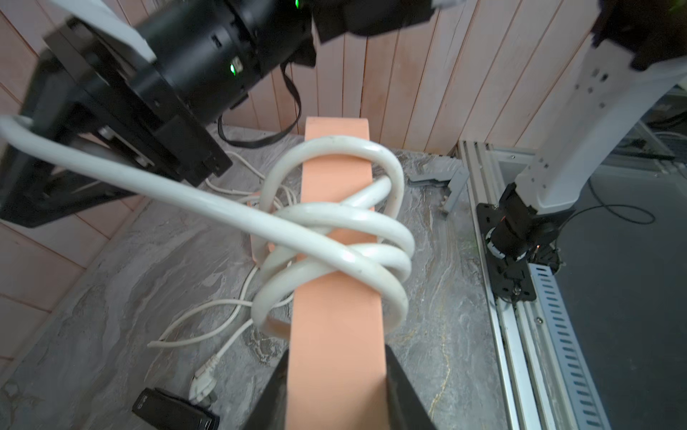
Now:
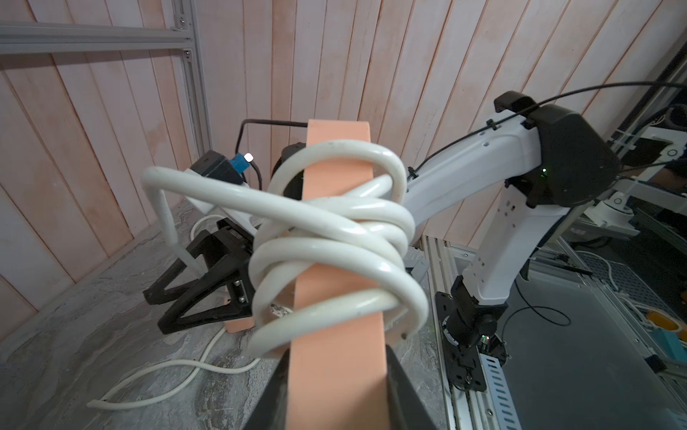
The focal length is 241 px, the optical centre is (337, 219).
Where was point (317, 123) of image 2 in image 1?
moved
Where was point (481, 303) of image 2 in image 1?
[540, 212]
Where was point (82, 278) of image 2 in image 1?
[114, 234]
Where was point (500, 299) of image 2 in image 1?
[566, 204]
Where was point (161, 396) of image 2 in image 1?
[211, 333]
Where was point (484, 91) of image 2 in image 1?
out of view
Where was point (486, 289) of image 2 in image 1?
[548, 195]
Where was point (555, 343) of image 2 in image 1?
[619, 244]
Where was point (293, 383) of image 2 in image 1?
on the gripper
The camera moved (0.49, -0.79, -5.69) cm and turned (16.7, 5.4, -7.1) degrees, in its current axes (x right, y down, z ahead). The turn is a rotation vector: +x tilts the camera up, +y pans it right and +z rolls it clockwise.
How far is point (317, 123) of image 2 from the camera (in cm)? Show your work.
Match in image 1: it moved, so can't triangulate
Depth ≈ 11.4 cm
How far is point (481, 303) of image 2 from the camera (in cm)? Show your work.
Match in image 1: (540, 212)
Lens distortion: small
With the camera's turn undone = (540, 212) rotated by (-16.7, -5.4, 7.1) degrees = (507, 305)
Disparity in x = 507 − 481 = 26 px
Pixels from centre = 507 − 337 = 170 px
Depth = (focal length × move right − pixels from centre × move ahead) / disparity = (241 × 0.49 − 170 × (-5.69)) / 26 = (118.09 − (-967.3)) / 26 = 1085.39 / 26 = 41.7 cm
